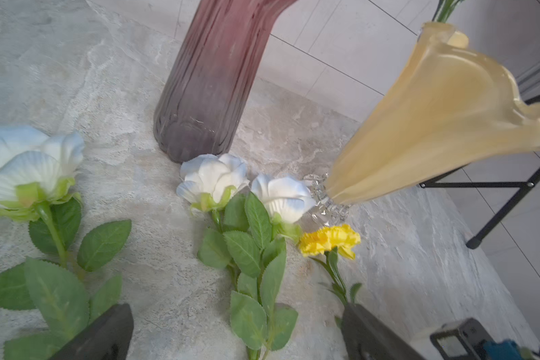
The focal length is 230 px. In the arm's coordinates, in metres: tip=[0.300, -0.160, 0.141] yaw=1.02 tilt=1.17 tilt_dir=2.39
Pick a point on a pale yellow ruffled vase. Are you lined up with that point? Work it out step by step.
Pale yellow ruffled vase: pixel (432, 126)
Spot straight below the gripper: (170, 339)
Error right in the image ≈ 0.172 m
Error up in the image ≈ 0.142 m
Image right, in the arm's axes = (cos(yaw), sin(yaw)) = (cos(1.02), sin(1.02)) = (0.523, 0.852)
Image up, in the arm's axes = (-sin(yaw), cos(yaw)) = (-0.852, 0.523)
Move = error right · image right + error up · image up = 0.172 · (0.523, 0.852) + 0.142 · (-0.852, 0.523) = (-0.031, 0.221) m
New position = tip + move = (0.300, -0.160) + (-0.031, 0.221) = (0.269, 0.061) m
Length of the move = √((-0.031)² + 0.221²) = 0.223 m
Lined up (within 0.02 m)? 0.223 ≥ 0.02, so no
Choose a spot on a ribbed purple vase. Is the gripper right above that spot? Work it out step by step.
Ribbed purple vase: pixel (221, 74)
Spot straight below the gripper: (170, 339)
Error right in the image ≈ -0.012 m (as if seen from straight overhead; perspective puts the point's pixel right of the landing spot)
Error up in the image ≈ 0.184 m
Image right, in the arm's axes = (cos(yaw), sin(yaw)) = (cos(1.02), sin(1.02)) = (0.523, 0.852)
Image up, in the arm's axes = (-sin(yaw), cos(yaw)) = (-0.852, 0.523)
Move = error right · image right + error up · image up = -0.012 · (0.523, 0.852) + 0.184 · (-0.852, 0.523) = (-0.163, 0.086) m
New position = tip + move = (0.300, -0.160) + (-0.163, 0.086) = (0.137, -0.074) m
Length of the move = √((-0.163)² + 0.086²) = 0.184 m
Lined up (within 0.02 m)? 0.184 ≥ 0.02, so no
